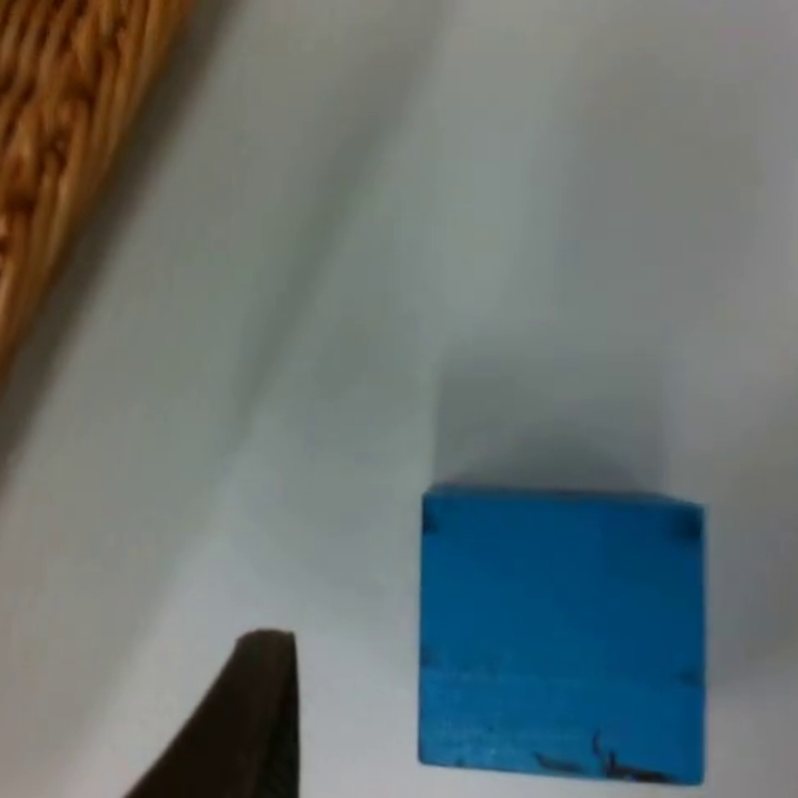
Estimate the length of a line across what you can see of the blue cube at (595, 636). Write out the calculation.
Actual span ≈ 4.8 cm
Edge pixels: (421, 630), (704, 640)
Span in the image = sqrt((704 - 421)^2 + (640 - 630)^2) = 283 px
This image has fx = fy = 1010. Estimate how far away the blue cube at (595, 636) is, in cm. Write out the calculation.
Distance from the camera = focal length * actual span / span in the image = 1010 * 4.8 / 283 = 17.1 cm
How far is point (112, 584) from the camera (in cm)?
23.9
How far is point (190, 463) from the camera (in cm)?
23.8
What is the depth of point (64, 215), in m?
0.182
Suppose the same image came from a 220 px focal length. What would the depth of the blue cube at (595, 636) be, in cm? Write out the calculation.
Distance from the camera = focal length * actual span / span in the image = 220 * 4.8 / 283 = 3.7 cm
